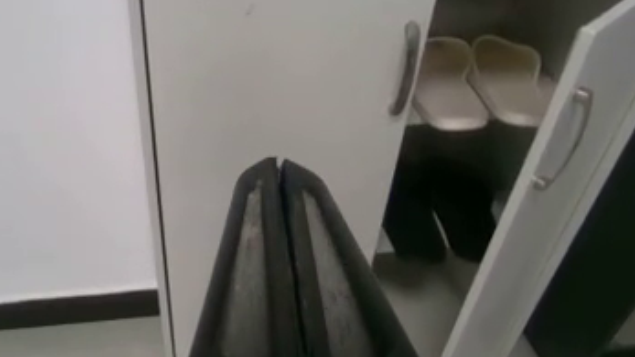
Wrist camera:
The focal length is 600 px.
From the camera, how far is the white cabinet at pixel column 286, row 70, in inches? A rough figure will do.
19 in
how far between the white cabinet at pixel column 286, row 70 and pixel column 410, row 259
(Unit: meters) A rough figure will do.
0.36 m
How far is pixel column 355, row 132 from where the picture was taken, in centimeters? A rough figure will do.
55 cm
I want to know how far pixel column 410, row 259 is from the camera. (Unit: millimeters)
761 mm
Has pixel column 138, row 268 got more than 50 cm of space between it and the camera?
yes
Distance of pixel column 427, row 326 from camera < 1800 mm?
yes
